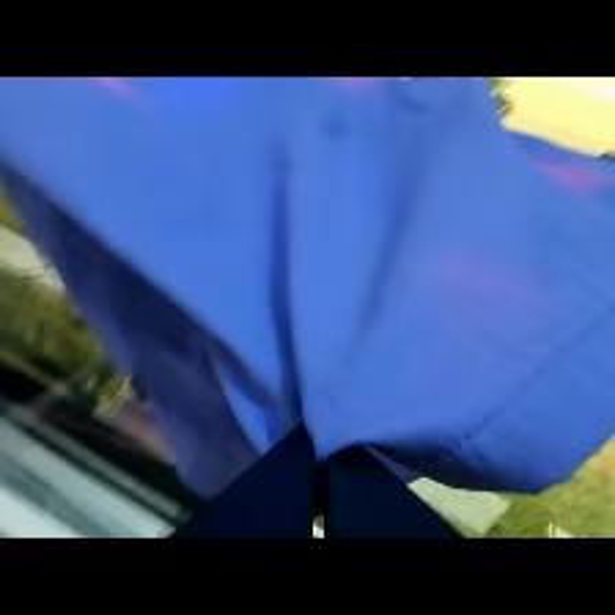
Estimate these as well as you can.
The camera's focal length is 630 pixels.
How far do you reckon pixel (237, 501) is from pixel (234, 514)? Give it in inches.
About 0.2 in.
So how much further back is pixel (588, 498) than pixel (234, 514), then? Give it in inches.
About 10.2 in.
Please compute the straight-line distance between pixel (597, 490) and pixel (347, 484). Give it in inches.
About 11.9 in.
